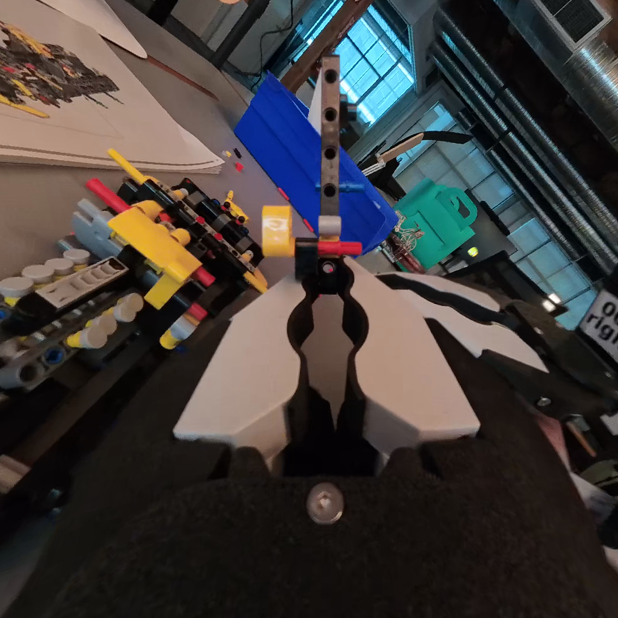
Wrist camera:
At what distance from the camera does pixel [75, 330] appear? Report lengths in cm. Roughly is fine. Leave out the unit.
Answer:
11
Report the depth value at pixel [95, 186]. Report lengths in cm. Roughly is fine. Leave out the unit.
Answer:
12
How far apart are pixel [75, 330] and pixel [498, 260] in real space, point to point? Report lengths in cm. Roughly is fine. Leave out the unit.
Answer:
152
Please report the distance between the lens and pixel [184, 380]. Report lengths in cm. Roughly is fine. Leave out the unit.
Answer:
8
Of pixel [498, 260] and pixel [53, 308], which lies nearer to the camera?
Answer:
pixel [53, 308]
